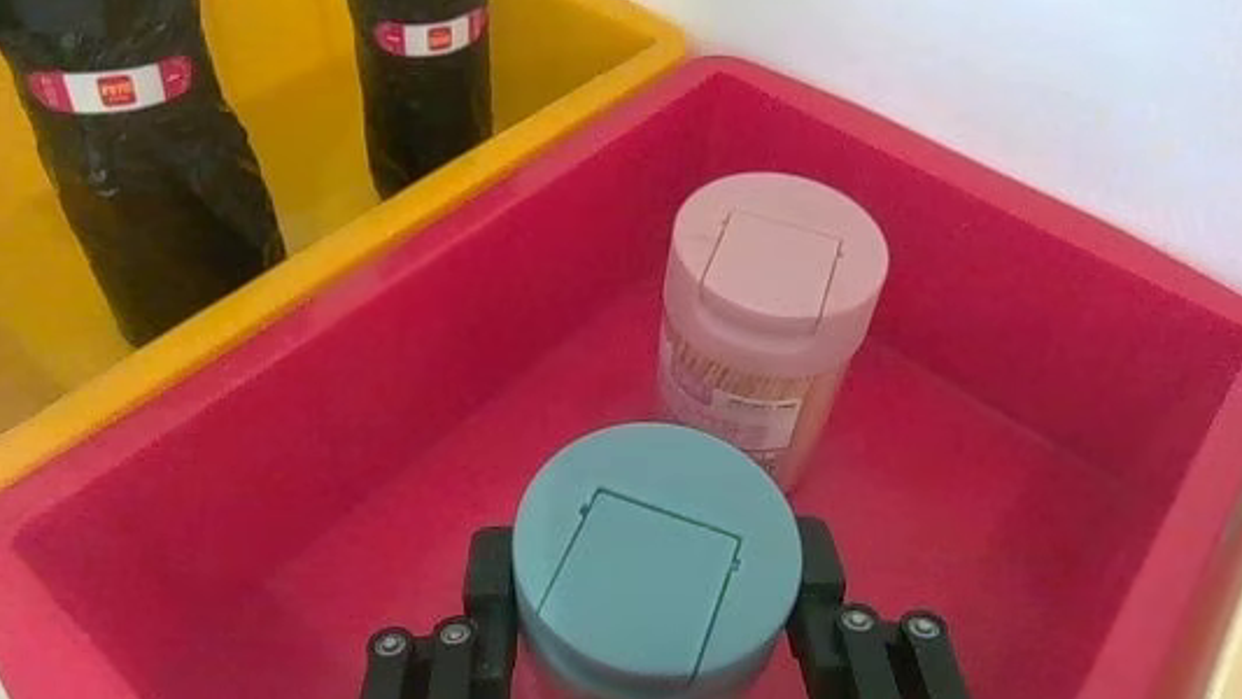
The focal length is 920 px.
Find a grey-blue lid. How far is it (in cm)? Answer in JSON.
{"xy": [648, 562], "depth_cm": 15.1}
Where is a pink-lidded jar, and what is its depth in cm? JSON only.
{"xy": [774, 297], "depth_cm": 19.8}
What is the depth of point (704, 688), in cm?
14.3
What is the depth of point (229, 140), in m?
0.24
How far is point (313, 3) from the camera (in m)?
0.37
